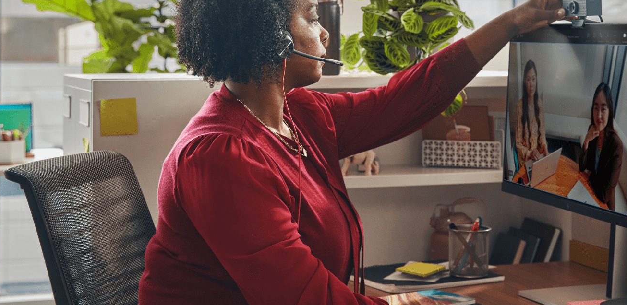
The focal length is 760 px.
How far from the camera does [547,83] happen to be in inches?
57.3

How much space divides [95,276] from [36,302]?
8.54ft

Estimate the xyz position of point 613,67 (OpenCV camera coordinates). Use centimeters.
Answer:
(51, -14, 128)

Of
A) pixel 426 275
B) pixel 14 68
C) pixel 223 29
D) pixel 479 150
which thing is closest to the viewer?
pixel 223 29

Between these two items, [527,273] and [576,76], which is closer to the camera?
[576,76]

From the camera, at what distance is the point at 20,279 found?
361cm

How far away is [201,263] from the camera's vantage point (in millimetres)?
1193

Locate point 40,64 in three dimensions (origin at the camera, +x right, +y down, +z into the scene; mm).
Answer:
(-1269, -407, 3558)

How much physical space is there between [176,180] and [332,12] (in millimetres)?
887

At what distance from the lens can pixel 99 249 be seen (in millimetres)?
1274

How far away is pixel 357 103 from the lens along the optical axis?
1.64 metres

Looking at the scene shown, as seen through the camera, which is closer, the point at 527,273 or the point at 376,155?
the point at 527,273

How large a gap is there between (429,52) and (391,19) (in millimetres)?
132

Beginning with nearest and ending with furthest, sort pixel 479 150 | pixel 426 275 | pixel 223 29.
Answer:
pixel 223 29 → pixel 426 275 → pixel 479 150

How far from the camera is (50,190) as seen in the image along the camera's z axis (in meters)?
1.19

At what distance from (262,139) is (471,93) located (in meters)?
0.99

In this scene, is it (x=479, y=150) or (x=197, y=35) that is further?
(x=479, y=150)

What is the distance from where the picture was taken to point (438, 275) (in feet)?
5.59

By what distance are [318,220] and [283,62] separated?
0.94 feet

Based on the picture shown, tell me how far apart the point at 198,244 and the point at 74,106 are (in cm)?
96

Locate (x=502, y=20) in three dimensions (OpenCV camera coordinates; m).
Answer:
(0.38, -0.26, 1.52)

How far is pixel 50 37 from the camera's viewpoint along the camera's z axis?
11.7 feet

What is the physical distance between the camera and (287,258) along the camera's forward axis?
1.06 m
